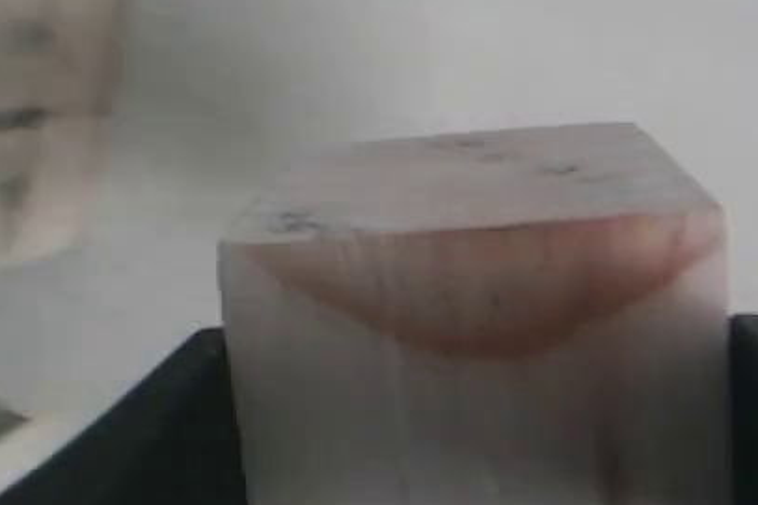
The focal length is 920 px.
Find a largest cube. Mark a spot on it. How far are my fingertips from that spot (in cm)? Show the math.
Where the fingertips would meet: pixel (478, 393), depth ≈ 12.0 cm
Largest cube: pixel (475, 321), depth ≈ 9.8 cm
Ahead = object depth - fingertip depth = 9.8 - 12.0 = -2.2 cm
Right of the fingertips ≈ -0.1 cm
Down from the fingertips ≈ -1.4 cm
Straight-line distance = √(ahead² + right² + down²) = √((-2.2)² + (-0.1)² + (-1.4)²) = 2.6 cm
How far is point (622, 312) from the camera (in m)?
0.10
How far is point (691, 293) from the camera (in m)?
0.10
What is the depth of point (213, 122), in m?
0.26
